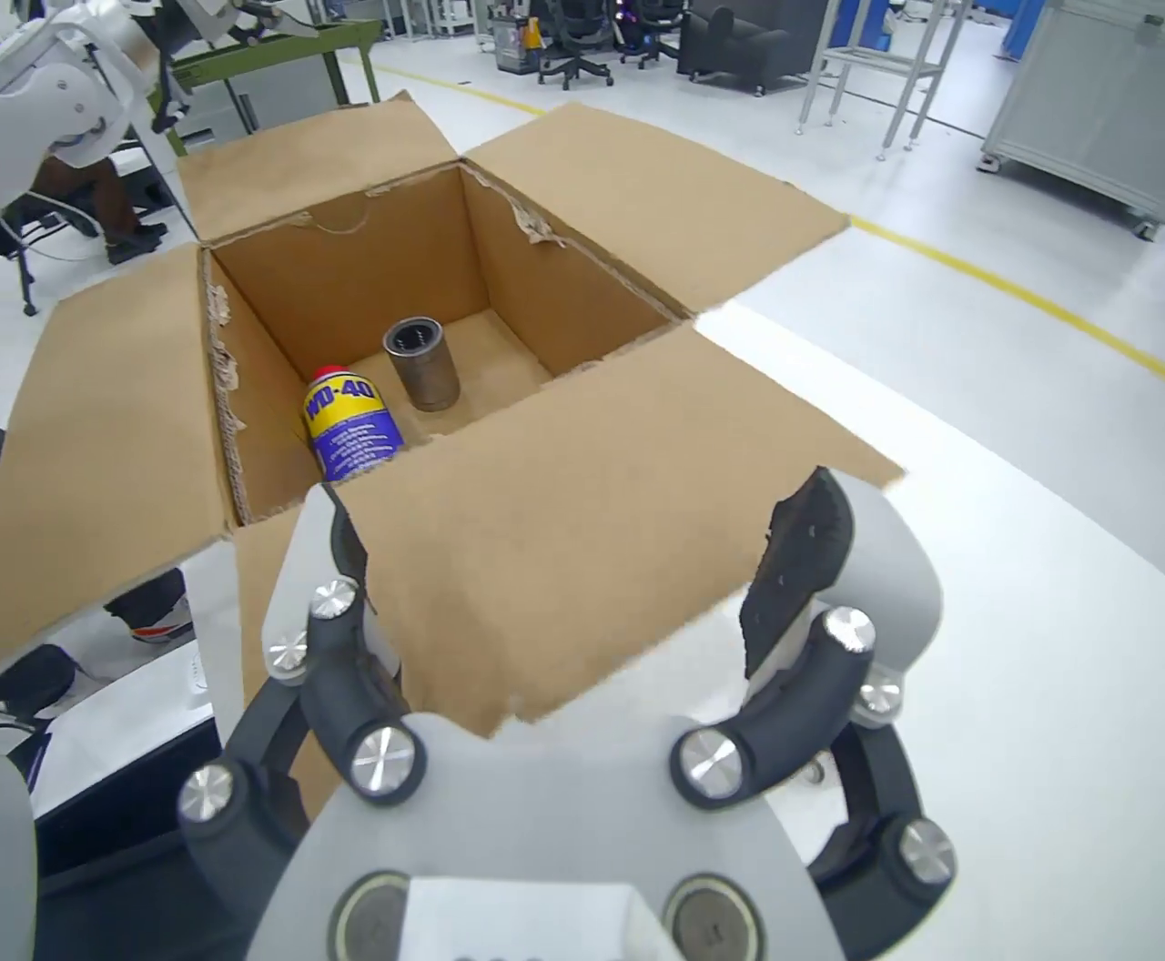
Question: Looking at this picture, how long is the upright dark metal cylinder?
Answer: Around 85 mm.

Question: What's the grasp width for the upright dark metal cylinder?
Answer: Around 49 mm.

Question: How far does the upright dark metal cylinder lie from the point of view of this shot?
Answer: Around 369 mm.

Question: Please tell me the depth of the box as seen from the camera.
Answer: Around 405 mm.

